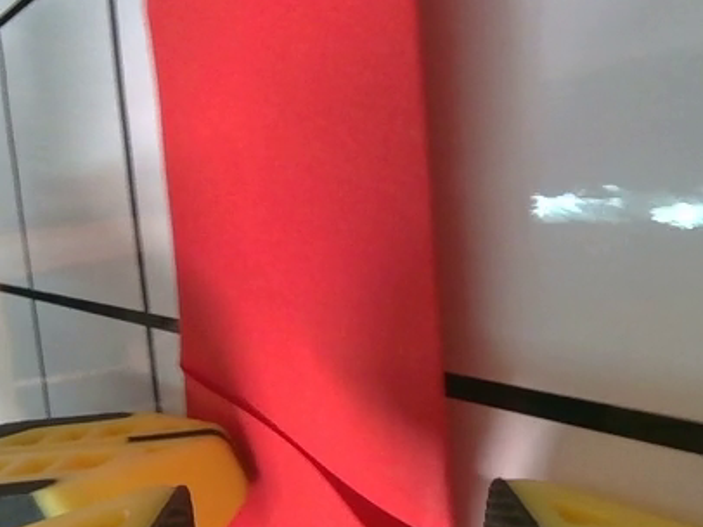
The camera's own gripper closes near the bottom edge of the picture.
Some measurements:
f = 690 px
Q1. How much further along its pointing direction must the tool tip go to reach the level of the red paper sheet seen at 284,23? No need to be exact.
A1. 5 cm

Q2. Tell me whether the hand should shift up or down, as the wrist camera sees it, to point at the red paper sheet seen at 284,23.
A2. up

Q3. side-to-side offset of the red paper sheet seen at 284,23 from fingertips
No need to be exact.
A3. 1 cm to the left

